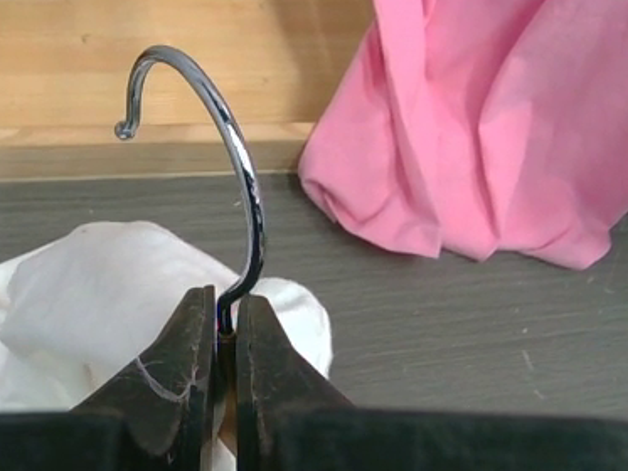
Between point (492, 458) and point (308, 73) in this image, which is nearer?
point (492, 458)

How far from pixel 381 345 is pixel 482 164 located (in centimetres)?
17.1

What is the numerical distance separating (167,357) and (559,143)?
1.778 feet

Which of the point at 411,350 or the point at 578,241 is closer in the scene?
the point at 411,350

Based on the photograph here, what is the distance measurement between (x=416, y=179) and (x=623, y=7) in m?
0.180

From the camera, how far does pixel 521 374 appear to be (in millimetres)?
542

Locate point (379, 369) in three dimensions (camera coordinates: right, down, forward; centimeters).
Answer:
(4.8, 10.1, 50.9)

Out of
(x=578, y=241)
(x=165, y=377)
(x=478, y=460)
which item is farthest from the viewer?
(x=578, y=241)

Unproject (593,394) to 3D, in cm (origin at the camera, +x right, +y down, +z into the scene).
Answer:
(22.0, 12.6, 55.2)

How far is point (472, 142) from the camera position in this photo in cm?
55.6

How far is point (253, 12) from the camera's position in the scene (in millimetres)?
617

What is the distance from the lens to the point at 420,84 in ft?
1.803

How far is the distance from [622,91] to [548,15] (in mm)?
94

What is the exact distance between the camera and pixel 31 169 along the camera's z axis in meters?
0.475

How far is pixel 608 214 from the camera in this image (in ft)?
1.974

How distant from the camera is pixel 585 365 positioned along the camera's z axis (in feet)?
1.843

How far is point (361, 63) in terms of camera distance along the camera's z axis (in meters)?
0.540
